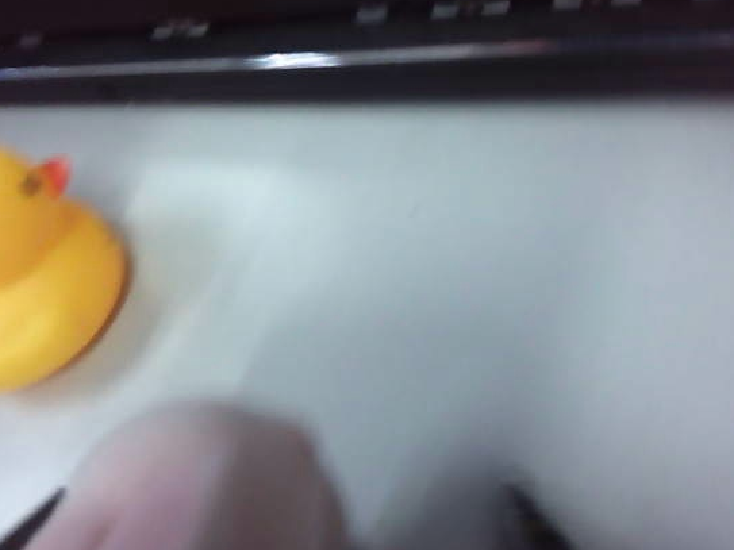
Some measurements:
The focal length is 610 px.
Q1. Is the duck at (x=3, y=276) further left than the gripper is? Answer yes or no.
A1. Yes

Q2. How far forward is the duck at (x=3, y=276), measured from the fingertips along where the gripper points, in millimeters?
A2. About 43 mm along the axis.

